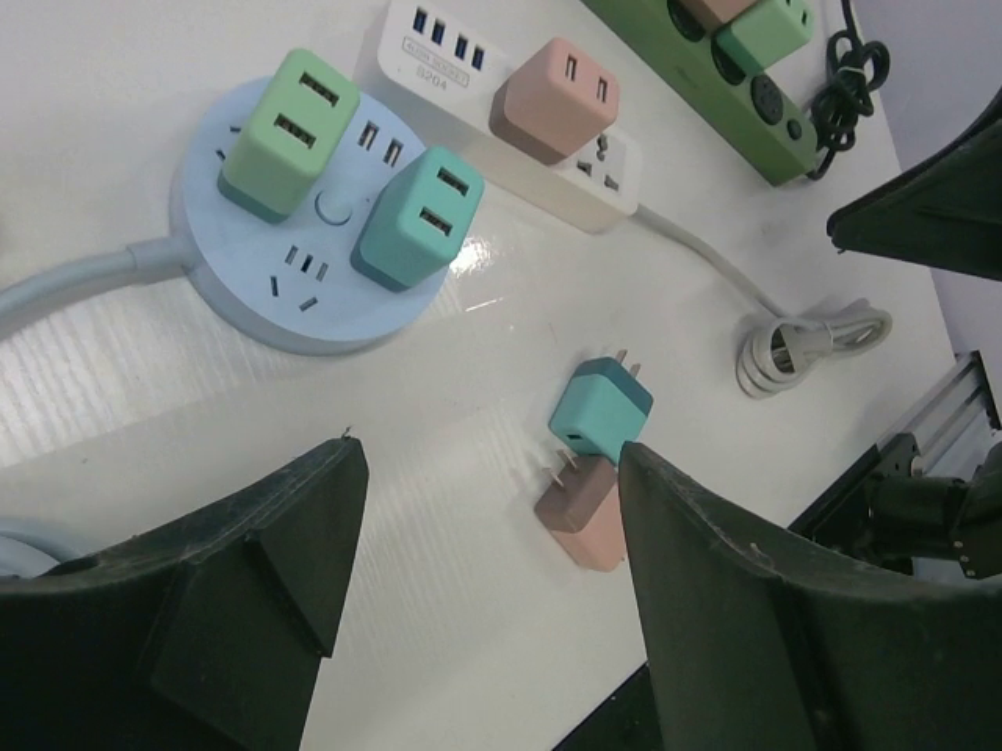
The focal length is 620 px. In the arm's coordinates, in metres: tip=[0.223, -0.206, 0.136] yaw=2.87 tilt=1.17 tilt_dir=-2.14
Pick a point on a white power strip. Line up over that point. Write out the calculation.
White power strip: pixel (426, 63)
Where the gripper would land: (324, 464)
Gap right in the picture: about 0.022 m
Gap up in the picture: about 0.175 m
Picture right, in the arm's axes = (cos(yaw), sin(yaw)) = (cos(2.87), sin(2.87)) = (-0.963, 0.268)
Picture up, in the arm's axes = (-sin(yaw), cos(yaw)) = (-0.268, -0.963)
Move = gap right * picture right + gap up * picture up = 0.022 * (-0.963, 0.268) + 0.175 * (-0.268, -0.963) = (-0.068, -0.163) m
New position = tip + move = (0.223, -0.206) + (-0.068, -0.163) = (0.155, -0.369) m
Length of the move = sqrt((-0.068)^2 + (-0.163)^2) = 0.177 m
Lined up already (within 0.02 m)? 0.177 >= 0.02, so no
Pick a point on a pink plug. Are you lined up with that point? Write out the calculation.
Pink plug: pixel (558, 102)
Where the gripper would land: (324, 464)
Gap right in the picture: about 0.066 m
Gap up in the picture: about 0.152 m
Picture right, in the arm's axes = (cos(yaw), sin(yaw)) = (cos(2.87), sin(2.87)) = (-0.963, 0.268)
Picture up, in the arm's axes = (-sin(yaw), cos(yaw)) = (-0.268, -0.963)
Move = gap right * picture right + gap up * picture up = 0.066 * (-0.963, 0.268) + 0.152 * (-0.268, -0.963) = (-0.104, -0.129) m
New position = tip + move = (0.223, -0.206) + (-0.104, -0.129) = (0.119, -0.335) m
Length of the move = sqrt((-0.104)^2 + (-0.129)^2) = 0.166 m
Lined up (within 0.02 m)? 0.166 >= 0.02, so no
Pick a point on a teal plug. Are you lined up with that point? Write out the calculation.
Teal plug: pixel (418, 222)
Where the gripper would land: (324, 464)
Gap right in the picture: about 0.002 m
Gap up in the picture: about 0.078 m
Picture right, in the arm's axes = (cos(yaw), sin(yaw)) = (cos(2.87), sin(2.87)) = (-0.963, 0.268)
Picture up, in the arm's axes = (-sin(yaw), cos(yaw)) = (-0.268, -0.963)
Move = gap right * picture right + gap up * picture up = 0.002 * (-0.963, 0.268) + 0.078 * (-0.268, -0.963) = (-0.023, -0.075) m
New position = tip + move = (0.223, -0.206) + (-0.023, -0.075) = (0.200, -0.281) m
Length of the move = sqrt((-0.023)^2 + (-0.075)^2) = 0.078 m
Lined up (within 0.02 m)? 0.078 >= 0.02, so no
